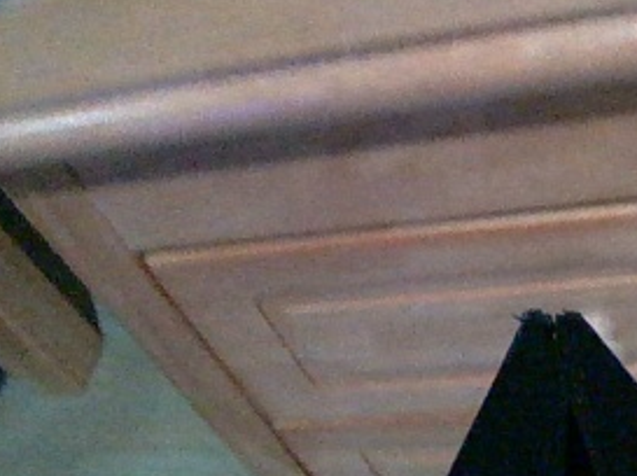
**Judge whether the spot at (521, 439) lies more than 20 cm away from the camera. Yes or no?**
no

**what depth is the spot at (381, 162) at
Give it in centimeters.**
35.1 cm

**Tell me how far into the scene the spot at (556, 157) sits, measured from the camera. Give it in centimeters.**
32.9 cm

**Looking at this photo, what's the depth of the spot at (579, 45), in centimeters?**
27.7 cm

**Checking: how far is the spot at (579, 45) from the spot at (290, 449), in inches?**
13.5 in

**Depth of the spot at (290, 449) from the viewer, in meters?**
0.555 m

